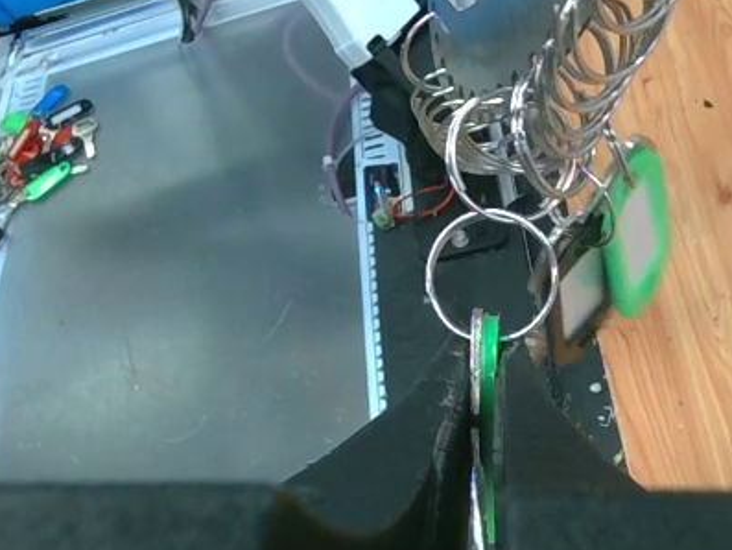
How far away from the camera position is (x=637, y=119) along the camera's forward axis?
60.3 cm

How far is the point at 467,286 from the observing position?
1.912ft

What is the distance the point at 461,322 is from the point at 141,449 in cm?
25.4

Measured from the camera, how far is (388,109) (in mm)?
547

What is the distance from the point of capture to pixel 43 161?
0.822 metres

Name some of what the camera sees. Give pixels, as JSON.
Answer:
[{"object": "small split ring", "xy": [489, 275]}, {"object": "green-headed key", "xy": [484, 353]}]

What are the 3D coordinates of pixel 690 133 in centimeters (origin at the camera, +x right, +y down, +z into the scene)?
(25.1, -10.9, 57.8)

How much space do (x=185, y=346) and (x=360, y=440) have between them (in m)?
0.580

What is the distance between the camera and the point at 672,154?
576mm

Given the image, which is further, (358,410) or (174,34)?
(174,34)

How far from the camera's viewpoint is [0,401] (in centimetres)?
70.0

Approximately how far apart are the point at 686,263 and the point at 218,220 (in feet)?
1.294

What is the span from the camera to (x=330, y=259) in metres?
0.646

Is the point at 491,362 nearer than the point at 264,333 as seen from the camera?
Yes

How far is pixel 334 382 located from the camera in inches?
23.24

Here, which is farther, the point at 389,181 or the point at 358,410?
the point at 389,181

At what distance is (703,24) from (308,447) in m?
0.465

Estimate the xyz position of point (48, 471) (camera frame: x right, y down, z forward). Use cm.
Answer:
(-22.9, 14.5, 64.8)
